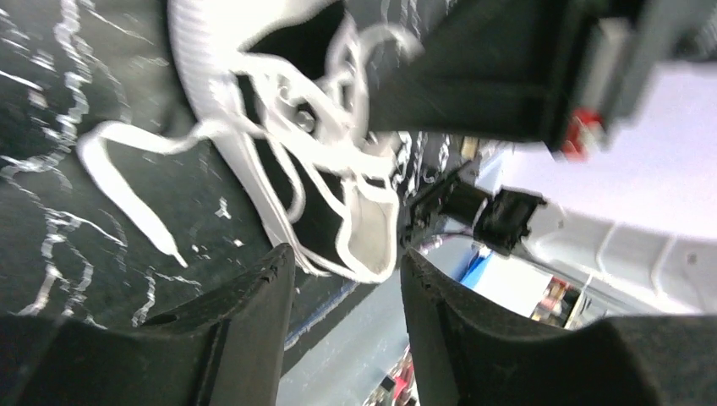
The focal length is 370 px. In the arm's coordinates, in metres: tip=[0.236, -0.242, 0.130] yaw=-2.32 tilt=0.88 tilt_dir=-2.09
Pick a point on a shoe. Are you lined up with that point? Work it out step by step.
Shoe: pixel (272, 57)
Where the gripper would land if it went straight down: (190, 151)
Gap right in the image ≈ 0.034 m
Gap up in the image ≈ 0.053 m
Image right, in the arm's axes = (cos(yaw), sin(yaw)) = (cos(-2.32), sin(-2.32)) = (-0.681, -0.732)
Image up, in the arm's axes = (-sin(yaw), cos(yaw)) = (0.732, -0.681)
Move = gap right × image right + gap up × image up = 0.034 × (-0.681, -0.732) + 0.053 × (0.732, -0.681) = (0.016, -0.061) m
New position = tip + move = (0.236, -0.242) + (0.016, -0.061) = (0.252, -0.303) m
Length of the move = √(0.016² + (-0.061)²) = 0.063 m
Lined up (within 0.02 m)? 0.063 ≥ 0.02, so no
